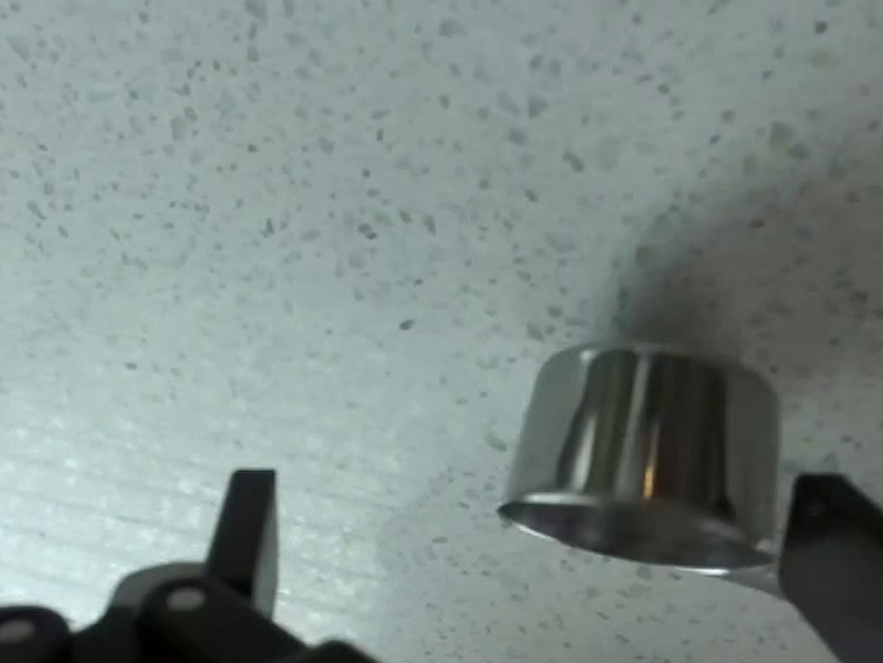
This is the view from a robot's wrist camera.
Work out how far the counter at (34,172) is from the camera's viewpoint. Give it in centimeters. Leave out the unit.
=> 23.7
Width of the measuring cup please. Give it in centimeters. Leave out the unit.
=> 4.8
What's the depth to the measuring cup? Give it in centimeters. Leave out the unit.
=> 16.7
